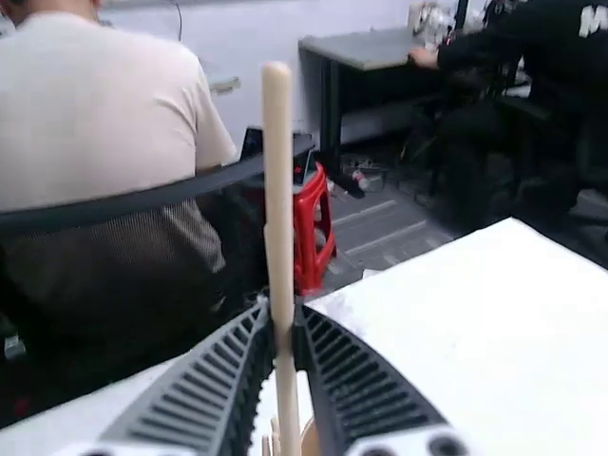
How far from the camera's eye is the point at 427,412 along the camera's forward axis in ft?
0.271

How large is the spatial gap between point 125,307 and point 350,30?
5.348 ft

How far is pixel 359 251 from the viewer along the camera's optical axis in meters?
1.544

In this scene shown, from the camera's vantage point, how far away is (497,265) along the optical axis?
0.602m

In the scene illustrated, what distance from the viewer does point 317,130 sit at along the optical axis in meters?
2.057

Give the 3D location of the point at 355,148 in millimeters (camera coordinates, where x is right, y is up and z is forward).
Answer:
(294, 358, 2078)

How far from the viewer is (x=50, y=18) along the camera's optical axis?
0.647 metres

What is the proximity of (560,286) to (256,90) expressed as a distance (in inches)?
58.05

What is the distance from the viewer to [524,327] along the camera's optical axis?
51.7cm

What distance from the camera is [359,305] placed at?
54.3 cm

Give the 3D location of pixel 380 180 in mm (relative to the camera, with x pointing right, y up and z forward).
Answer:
(378, 189, 1903)

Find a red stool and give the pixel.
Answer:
(313, 229)

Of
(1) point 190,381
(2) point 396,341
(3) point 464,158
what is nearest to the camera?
(1) point 190,381

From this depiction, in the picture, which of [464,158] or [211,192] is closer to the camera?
[211,192]

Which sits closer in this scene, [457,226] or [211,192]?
[211,192]

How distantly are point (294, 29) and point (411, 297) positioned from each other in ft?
4.875

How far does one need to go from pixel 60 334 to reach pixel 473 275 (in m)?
0.597

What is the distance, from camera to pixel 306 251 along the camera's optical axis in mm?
1298
